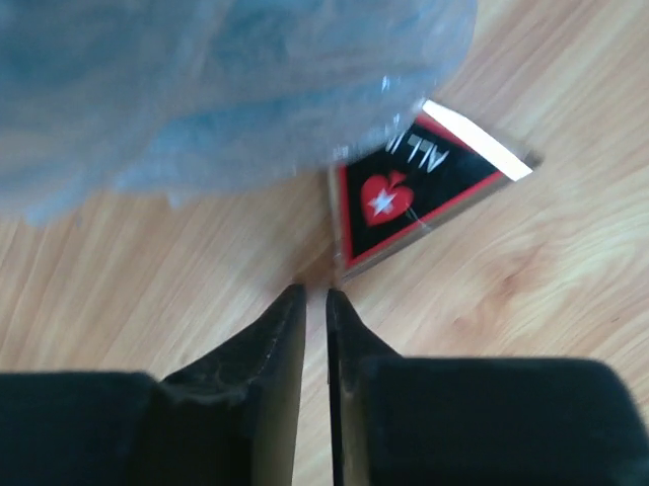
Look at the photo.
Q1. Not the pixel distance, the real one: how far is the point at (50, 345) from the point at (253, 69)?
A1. approx 13.2 centimeters

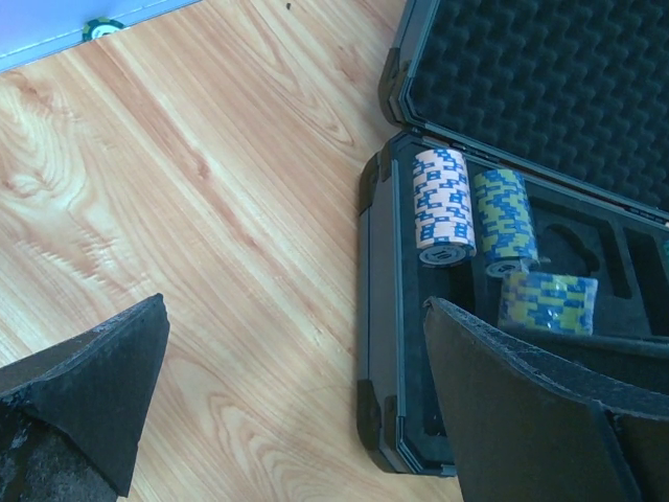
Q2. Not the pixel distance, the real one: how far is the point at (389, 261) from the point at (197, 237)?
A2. approx 11.6 centimeters

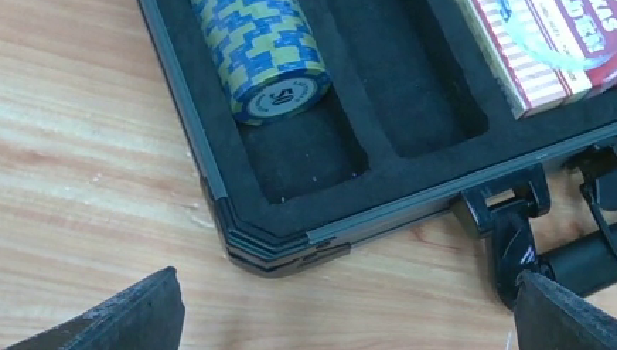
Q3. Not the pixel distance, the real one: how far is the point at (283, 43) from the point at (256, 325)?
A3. approx 11.4 centimeters

